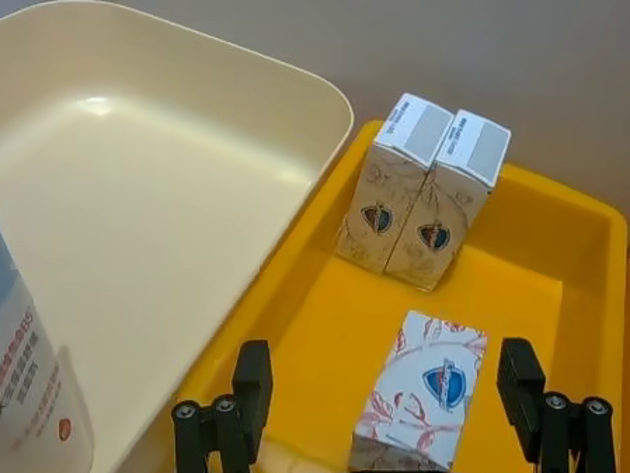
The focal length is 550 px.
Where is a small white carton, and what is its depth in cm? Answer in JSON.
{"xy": [400, 155], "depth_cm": 29.9}
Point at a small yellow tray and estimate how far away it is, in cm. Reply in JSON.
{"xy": [538, 271], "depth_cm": 39.3}
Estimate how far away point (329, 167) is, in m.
0.319
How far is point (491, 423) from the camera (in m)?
0.312
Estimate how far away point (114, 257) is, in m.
0.344
